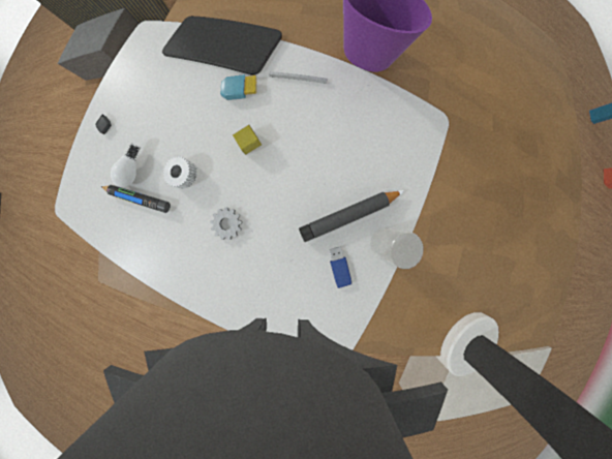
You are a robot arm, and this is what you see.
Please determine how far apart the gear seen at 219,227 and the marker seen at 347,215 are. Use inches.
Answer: 5.1 in
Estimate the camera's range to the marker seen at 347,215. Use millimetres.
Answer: 236 mm
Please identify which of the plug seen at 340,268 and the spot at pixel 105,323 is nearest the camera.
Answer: The plug seen at 340,268
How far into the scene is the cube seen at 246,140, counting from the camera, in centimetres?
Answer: 22.6 cm
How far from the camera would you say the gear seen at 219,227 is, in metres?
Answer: 0.244 m
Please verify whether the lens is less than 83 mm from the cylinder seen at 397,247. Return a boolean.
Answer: False
